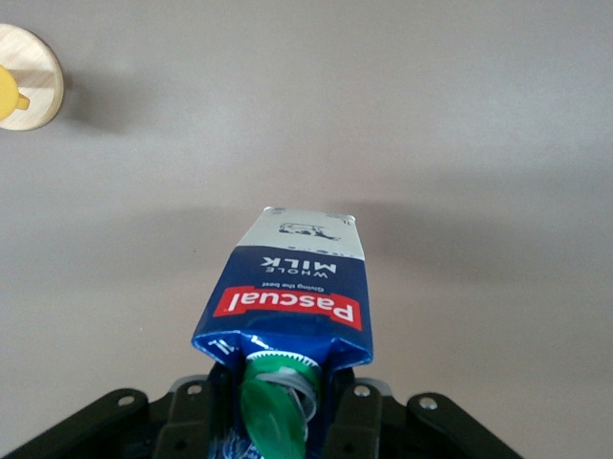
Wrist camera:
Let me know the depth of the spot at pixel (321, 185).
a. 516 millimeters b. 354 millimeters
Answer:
a. 516 millimeters
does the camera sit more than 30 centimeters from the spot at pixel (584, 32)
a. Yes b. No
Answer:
a. Yes
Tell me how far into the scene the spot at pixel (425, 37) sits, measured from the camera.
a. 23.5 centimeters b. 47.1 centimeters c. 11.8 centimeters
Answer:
b. 47.1 centimeters
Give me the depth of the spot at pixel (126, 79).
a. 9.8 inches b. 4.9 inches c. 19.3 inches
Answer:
c. 19.3 inches
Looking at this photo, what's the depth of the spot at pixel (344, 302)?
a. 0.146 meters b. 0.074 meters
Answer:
a. 0.146 meters
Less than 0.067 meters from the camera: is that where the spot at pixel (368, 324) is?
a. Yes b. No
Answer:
b. No
